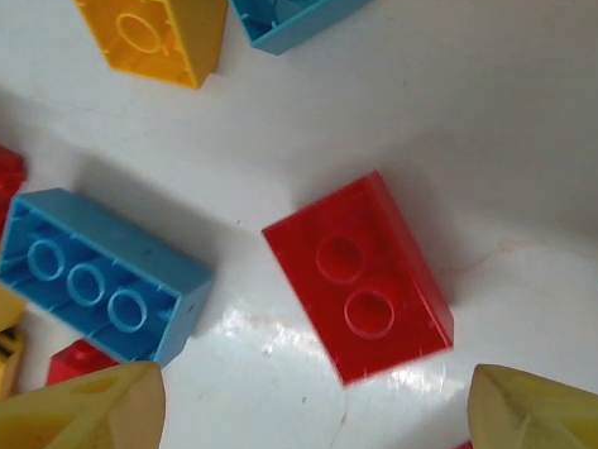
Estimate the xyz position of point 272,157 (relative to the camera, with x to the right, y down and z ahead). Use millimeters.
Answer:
(-8, -20, 150)

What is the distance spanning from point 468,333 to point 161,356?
0.09 meters

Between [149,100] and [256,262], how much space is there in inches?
2.45

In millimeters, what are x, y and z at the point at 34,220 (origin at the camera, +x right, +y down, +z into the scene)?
(-84, -1, 160)

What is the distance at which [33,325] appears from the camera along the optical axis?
0.637 feet

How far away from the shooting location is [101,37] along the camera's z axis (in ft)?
0.46

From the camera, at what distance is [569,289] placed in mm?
132

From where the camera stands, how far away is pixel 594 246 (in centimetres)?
12.8

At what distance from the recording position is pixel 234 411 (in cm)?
17.4

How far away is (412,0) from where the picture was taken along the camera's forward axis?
0.424ft

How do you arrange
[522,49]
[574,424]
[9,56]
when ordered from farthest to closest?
[9,56], [522,49], [574,424]

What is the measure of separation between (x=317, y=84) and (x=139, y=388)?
0.10 meters

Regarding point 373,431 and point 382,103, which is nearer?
point 382,103

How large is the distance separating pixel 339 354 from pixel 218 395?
0.204 feet

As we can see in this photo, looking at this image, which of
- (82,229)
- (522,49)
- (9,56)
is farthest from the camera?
(9,56)

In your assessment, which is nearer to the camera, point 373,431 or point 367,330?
point 367,330

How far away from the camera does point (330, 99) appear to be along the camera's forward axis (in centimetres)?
14.1

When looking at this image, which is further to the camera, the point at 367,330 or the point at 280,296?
the point at 280,296

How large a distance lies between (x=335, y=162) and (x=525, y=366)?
79 mm

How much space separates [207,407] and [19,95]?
0.422ft

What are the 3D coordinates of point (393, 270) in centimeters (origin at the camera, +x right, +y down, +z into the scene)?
(2.4, 1.1, 12.5)

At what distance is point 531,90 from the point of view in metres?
0.12

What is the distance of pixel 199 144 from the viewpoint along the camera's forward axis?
157 millimetres
